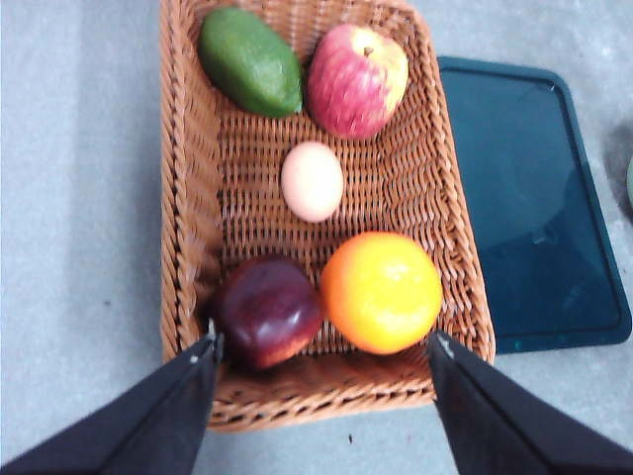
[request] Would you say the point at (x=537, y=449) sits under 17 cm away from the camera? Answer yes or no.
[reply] yes
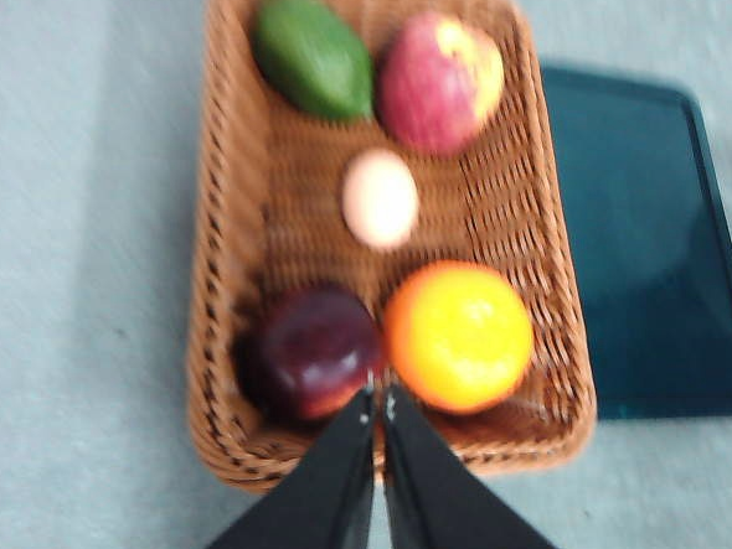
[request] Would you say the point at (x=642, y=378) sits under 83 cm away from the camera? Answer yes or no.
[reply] yes
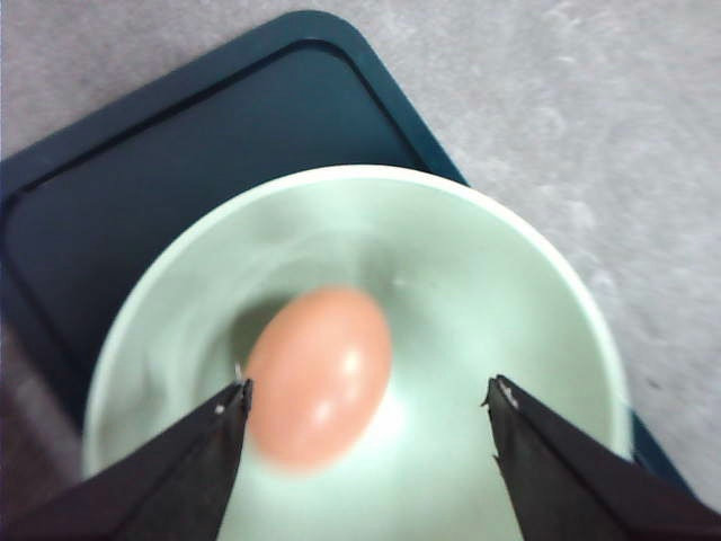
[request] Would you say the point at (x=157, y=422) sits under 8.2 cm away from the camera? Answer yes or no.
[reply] no
